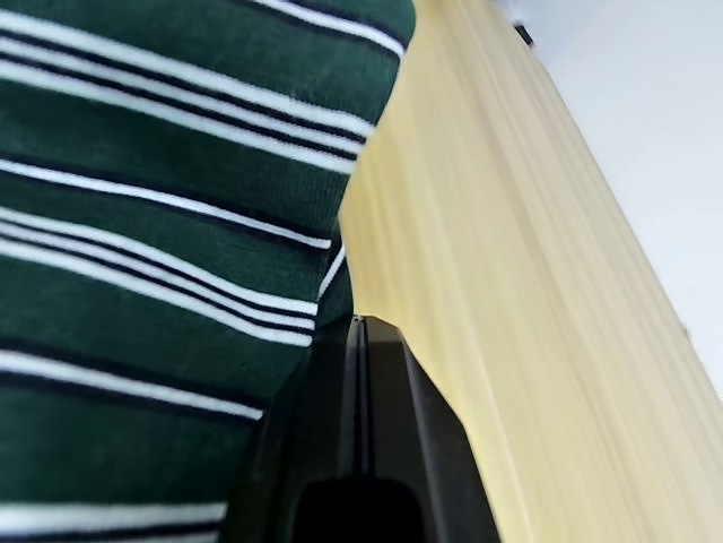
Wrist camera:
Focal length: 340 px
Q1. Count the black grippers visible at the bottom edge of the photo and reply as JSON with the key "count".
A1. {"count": 1}

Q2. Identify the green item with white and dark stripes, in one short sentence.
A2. It is a piece of striped fabric, possibly a shirt.

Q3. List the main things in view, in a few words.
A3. Striped cloth, pale wooden surface, black gripper

Q4. What depth would a depth sensor at the camera report for the spot at pixel (48,265)? Measure in cm. Return JSON.
A4. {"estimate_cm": 6.3}

Q5. What's the range from the camera to the striped cloth @ (147,226)? Measure in cm. Return JSON.
A5. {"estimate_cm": 7.3}

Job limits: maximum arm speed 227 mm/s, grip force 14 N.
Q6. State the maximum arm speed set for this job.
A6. 227 mm/s

Q7. Tell me the distance between the camera and the spot at pixel (160,358). Measure in cm. Return JSON.
A7. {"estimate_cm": 6.9}

Q8. Estimate the true distance between the spot at pixel (157,178) and the spot at pixel (160,358). Measure in cm. Return JSON.
A8. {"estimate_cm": 4.0}

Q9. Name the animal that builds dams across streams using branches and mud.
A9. The beaver

